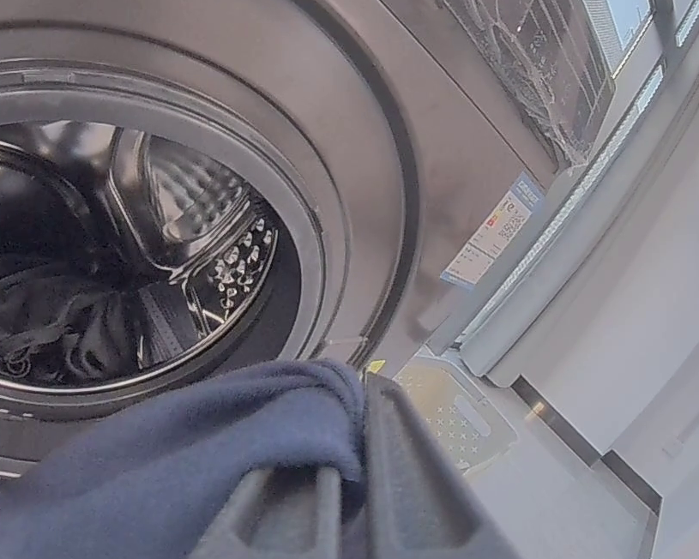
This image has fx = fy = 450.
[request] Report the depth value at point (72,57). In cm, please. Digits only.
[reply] 14.6
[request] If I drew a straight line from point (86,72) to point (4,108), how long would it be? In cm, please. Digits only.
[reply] 3.7
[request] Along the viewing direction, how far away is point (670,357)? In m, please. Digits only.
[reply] 1.959
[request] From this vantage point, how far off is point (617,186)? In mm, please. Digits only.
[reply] 1914
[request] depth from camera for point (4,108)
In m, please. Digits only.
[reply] 0.141
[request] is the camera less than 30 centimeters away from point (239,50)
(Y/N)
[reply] Y
